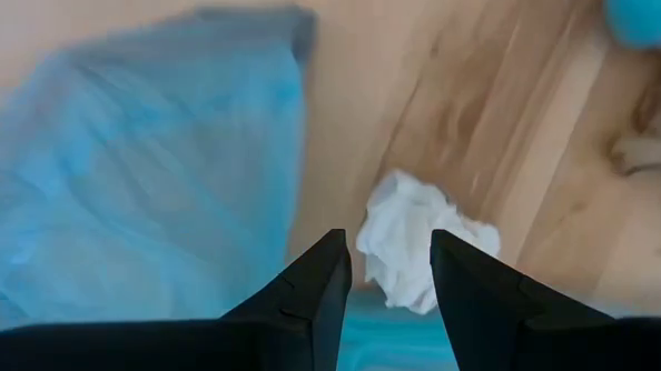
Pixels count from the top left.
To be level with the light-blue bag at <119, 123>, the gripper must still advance 0.056 meters.
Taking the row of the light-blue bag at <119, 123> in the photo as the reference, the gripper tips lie below it.
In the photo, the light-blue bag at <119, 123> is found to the left of the gripper.
